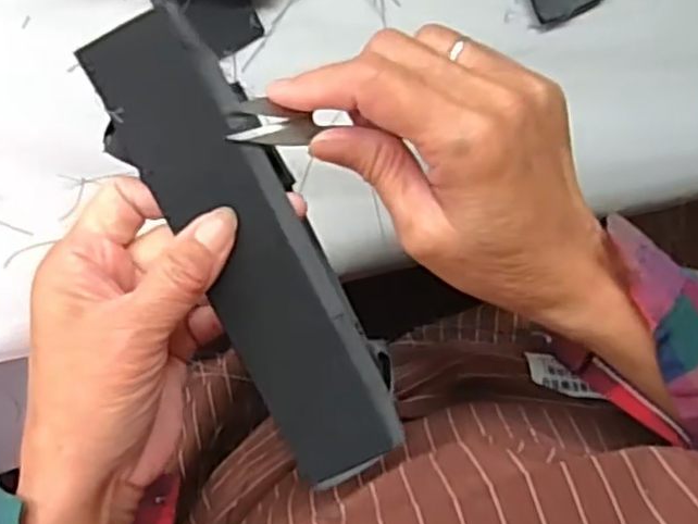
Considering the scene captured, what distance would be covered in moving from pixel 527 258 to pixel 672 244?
1.323ft

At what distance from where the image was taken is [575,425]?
350 mm

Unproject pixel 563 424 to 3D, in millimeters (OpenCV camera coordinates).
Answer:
(100, 76, 347)

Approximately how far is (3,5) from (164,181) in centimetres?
18.4

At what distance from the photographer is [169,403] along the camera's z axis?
294mm

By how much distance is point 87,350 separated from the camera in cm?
25.6

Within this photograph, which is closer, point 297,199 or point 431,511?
point 431,511

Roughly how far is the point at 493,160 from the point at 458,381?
0.162 metres

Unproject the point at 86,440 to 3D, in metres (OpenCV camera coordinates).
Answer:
(-0.089, 0.060, 0.255)

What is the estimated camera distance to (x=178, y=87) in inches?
10.91

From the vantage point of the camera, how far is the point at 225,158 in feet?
0.923

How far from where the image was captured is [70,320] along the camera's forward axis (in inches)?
10.38

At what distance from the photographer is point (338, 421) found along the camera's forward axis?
0.290m

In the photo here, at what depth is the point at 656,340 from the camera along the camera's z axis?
10.91 inches

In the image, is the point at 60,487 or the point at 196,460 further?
the point at 196,460

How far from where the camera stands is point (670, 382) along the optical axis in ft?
0.931

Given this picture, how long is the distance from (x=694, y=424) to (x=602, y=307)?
2.49 inches

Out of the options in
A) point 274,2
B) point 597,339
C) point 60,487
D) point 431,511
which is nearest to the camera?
point 431,511

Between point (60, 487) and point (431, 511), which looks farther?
point (60, 487)

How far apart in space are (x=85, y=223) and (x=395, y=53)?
13.1cm

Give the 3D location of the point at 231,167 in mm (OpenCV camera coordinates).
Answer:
(-44, -35, 282)

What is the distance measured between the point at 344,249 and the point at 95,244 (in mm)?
153

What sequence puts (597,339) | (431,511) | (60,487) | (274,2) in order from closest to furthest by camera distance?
(431,511) < (60,487) < (597,339) < (274,2)
